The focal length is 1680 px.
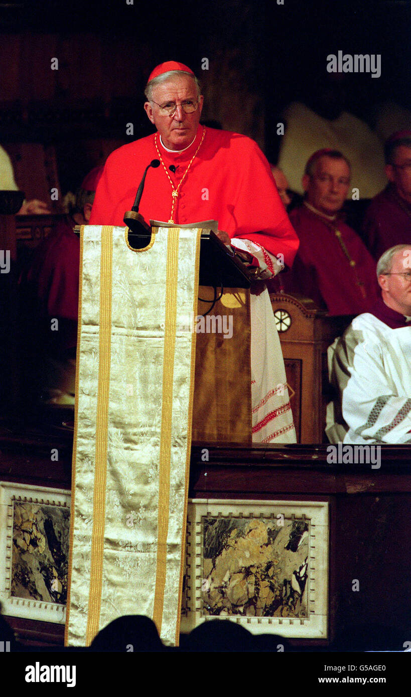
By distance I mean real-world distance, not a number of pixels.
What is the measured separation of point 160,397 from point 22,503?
1069mm

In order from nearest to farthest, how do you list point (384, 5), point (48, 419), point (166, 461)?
point (166, 461), point (48, 419), point (384, 5)

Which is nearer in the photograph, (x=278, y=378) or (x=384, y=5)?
(x=278, y=378)

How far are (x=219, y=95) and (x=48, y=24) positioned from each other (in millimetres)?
1195

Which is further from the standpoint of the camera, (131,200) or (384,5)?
(384,5)

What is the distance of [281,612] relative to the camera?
6.55 meters

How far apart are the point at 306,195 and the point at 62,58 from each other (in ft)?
6.25

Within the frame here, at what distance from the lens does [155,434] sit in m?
6.20

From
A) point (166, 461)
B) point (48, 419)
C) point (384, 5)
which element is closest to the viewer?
point (166, 461)

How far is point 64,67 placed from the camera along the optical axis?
1091 centimetres

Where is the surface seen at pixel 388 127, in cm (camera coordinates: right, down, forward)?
(120, -146, 1105)

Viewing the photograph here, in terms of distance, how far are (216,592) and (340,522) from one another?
560mm

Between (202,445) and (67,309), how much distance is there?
13.9 feet

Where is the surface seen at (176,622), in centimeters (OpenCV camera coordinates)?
(-11, 101, 618)

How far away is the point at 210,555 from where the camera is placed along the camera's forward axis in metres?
6.52

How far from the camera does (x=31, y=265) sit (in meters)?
10.7

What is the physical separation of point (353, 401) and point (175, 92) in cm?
220

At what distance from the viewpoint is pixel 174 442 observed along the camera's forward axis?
617 centimetres

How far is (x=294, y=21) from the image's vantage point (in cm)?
1077

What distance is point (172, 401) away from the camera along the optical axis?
6180 millimetres

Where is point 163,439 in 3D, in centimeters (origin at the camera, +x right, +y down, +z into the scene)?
(-15, 33, 618)

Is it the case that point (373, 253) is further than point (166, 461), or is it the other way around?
point (373, 253)

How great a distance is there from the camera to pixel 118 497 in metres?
6.27
